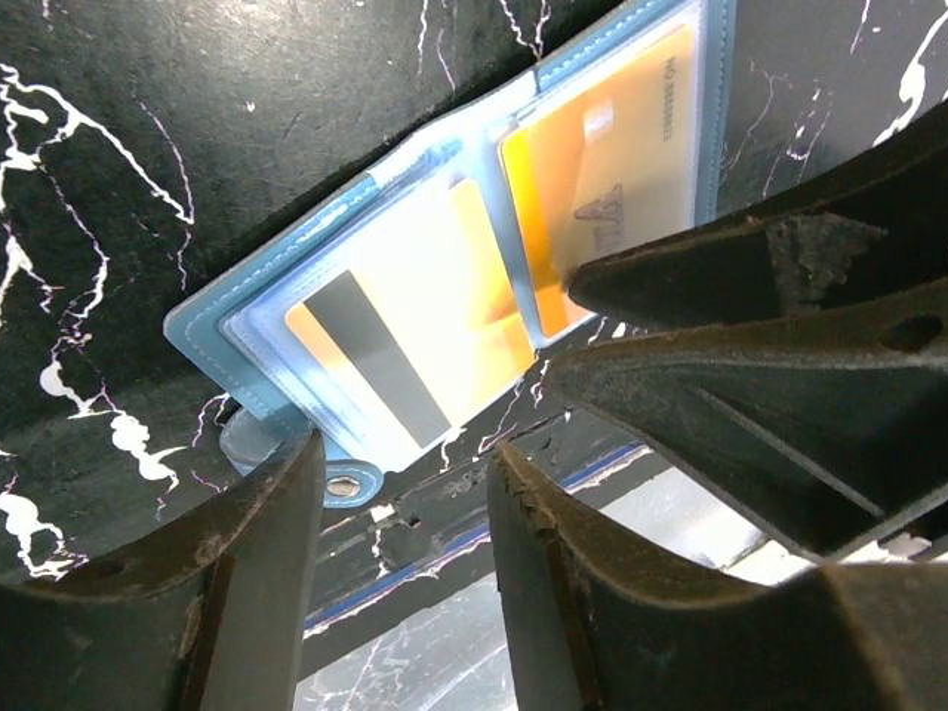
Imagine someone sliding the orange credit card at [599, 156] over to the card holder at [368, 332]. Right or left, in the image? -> left
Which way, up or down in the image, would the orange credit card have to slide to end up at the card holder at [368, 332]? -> down
